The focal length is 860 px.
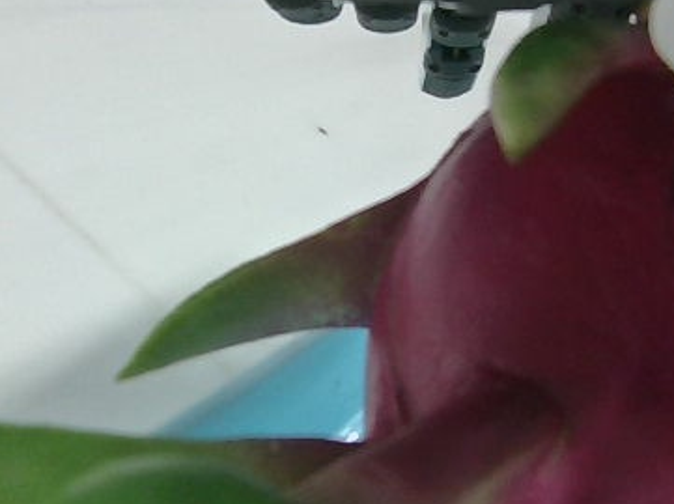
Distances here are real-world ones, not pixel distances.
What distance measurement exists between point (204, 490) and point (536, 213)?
49 mm

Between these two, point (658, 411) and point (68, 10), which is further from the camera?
point (68, 10)

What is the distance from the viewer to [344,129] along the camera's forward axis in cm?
54.8

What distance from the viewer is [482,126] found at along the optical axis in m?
0.111

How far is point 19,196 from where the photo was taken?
35.9cm

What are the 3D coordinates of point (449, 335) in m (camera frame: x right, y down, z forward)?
(0.014, 0.010, 0.108)

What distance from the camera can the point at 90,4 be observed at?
1.667ft

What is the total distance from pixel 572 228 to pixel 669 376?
0.063 ft

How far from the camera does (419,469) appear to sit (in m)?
0.088

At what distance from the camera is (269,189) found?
1.489 feet

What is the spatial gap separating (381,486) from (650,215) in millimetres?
41

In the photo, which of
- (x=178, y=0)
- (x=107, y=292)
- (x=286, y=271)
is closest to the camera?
(x=286, y=271)

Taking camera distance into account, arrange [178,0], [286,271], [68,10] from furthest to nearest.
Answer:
[178,0] → [68,10] → [286,271]

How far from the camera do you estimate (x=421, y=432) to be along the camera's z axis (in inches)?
3.69

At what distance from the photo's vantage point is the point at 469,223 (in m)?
0.106

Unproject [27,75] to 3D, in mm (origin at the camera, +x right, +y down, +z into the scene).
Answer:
(-151, -87, 426)

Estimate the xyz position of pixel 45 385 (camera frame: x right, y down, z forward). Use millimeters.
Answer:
(-99, 45, 301)

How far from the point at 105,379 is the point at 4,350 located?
1.39 inches

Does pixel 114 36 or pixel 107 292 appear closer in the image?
pixel 107 292

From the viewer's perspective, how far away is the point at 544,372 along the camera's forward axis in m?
0.099

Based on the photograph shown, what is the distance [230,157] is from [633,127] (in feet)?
1.229

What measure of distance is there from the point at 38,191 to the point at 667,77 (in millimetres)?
316

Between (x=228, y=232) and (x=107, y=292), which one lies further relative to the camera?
(x=228, y=232)
